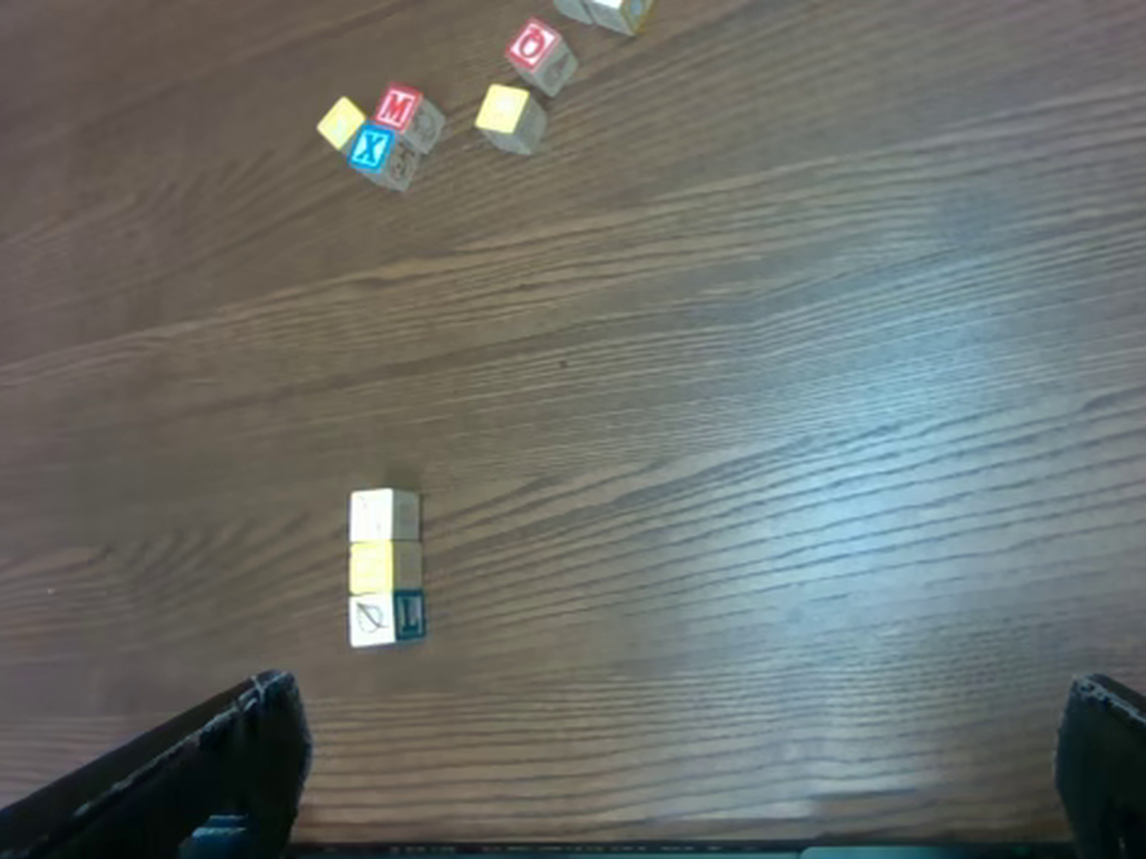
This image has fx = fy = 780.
Query: To crop the wooden block @ x=509, y=121 out of the photo while keeping the cream cube @ x=386, y=508, which edge should you trim from: top or bottom?
[1] bottom
[2] top
Result: 2
Query: Does hugging the left side of the frame give less or more clearance from the cream cube @ x=386, y=508 than hugging the right side?
[1] more
[2] less
Result: 2
